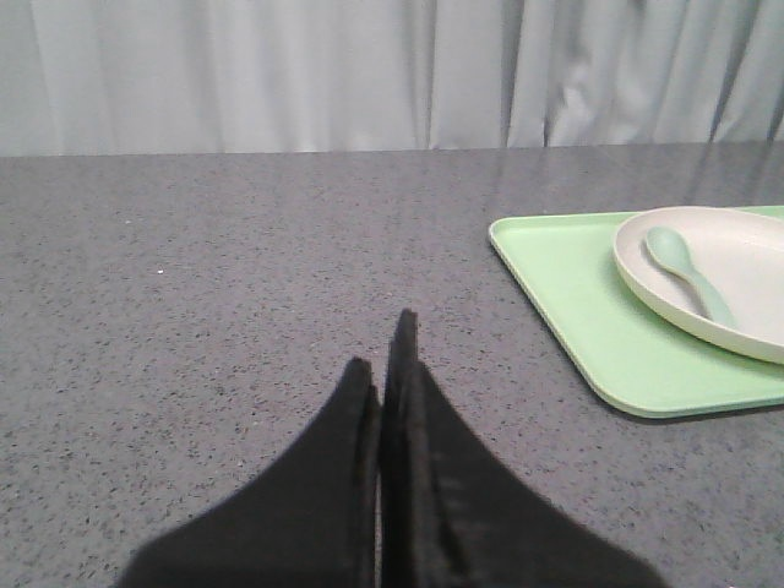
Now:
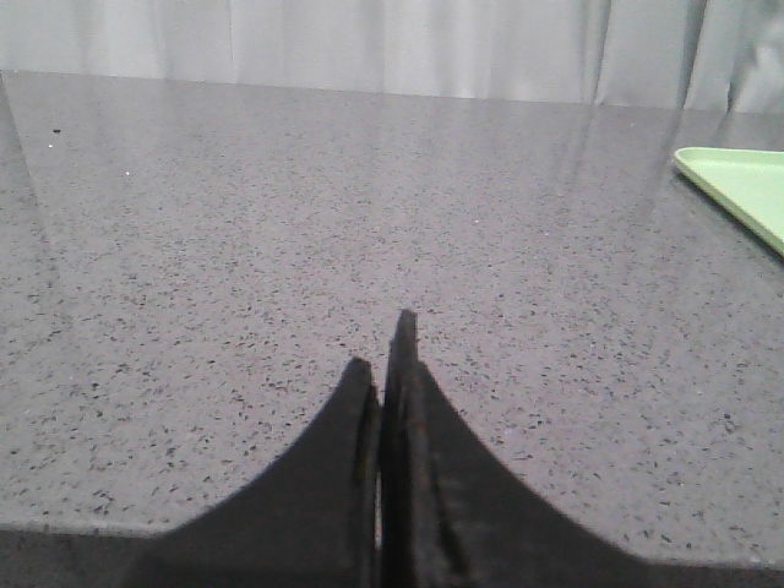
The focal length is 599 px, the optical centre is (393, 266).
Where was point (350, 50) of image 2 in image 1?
[184, 113]
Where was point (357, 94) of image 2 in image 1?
[196, 157]
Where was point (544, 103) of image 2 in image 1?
[382, 152]
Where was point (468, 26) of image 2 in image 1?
[301, 84]
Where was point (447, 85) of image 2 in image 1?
[289, 140]
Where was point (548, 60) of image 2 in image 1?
[381, 111]
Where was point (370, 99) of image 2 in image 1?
[210, 164]
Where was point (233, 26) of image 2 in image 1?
[50, 96]
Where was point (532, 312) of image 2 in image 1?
hidden
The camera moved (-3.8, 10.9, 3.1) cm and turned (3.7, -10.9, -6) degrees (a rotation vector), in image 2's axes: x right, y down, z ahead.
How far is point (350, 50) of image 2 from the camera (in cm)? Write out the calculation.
In image 1: (184, 113)
Lens distortion: small
Corrected for the turn = (184, 113) rotated by (-3.7, 10.9, 6) degrees = (321, 145)
Disparity in y = 145 − 50 = 95 px
Pixels from centre = 145 − 266 = -121 px
Depth = (focal length × move down − pixels from centre × move ahead) ÷ disparity = (599 × 10.9 − (-121) × 3.1) ÷ 95 = (6529.1 − (-375.1)) ÷ 95 = 6904.2 ÷ 95 = 72.7 cm
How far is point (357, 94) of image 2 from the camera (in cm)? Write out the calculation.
In image 1: (196, 157)
Lens distortion: small
Corrected for the turn = (196, 157) rotated by (-3.7, 10.9, 6) degrees = (327, 187)
Disparity in y = 187 − 94 = 93 px
Pixels from centre = 187 − 266 = -79 px
Depth = (focal length × move down − pixels from centre × move ahead) ÷ disparity = (599 × 10.9 − (-79) × 3.1) ÷ 93 = (6529.1 − (-244.9)) ÷ 93 = 6774 ÷ 93 = 72.8 cm
